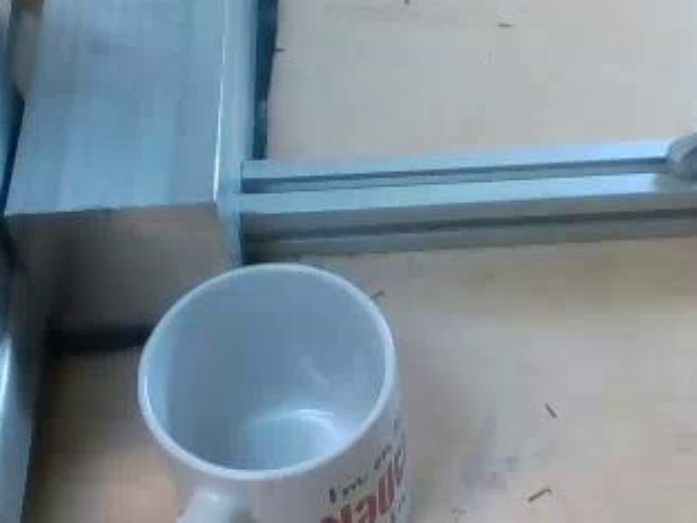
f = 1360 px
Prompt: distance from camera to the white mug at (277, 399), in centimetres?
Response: 48.8 cm

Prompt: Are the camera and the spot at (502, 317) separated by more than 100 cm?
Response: no

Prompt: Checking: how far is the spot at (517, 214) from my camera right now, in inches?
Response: 21.6 in

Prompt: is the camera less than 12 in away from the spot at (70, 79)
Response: no

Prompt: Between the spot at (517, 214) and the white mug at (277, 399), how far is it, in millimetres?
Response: 132 mm

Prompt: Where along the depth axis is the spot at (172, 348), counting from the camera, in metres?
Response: 0.444 m

